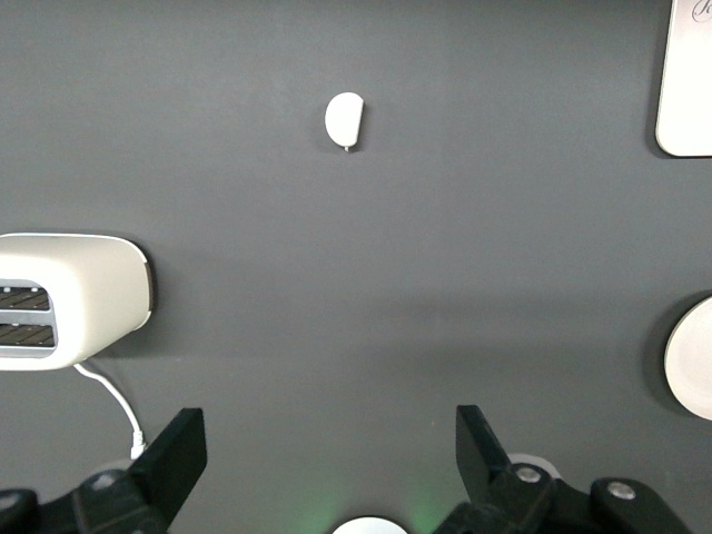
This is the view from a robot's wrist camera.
1. For this image, determine the depth of the bun at pixel (343,118). (Unit: centimetres) Number only.
52.8
2. Estimate the true distance between the bun at pixel (343,118) and point (550,119). (Unit: centimetres) Number only.
26.5
3. checking depth order, point (550,119) or point (654,453) nearer the camera?
point (550,119)
4. In this picture, how far from the camera is point (555,515)? (Unit: centimetres) Number only.
9.8
5. Distance of point (544,246) from the lens? (Unit: centimetres) Number only.
58.3
6. Tell me the distance from the viewpoint to point (428,55). (Unit: centimetres) Number only.
53.7
7. Point (213,177) is how far from the camera? (Unit: centimetres) Number only.
57.5
8. Not the pixel distance, the real one: how far is point (213,177) from point (544,246)? (Unit: centimetres) Number only.
45.6
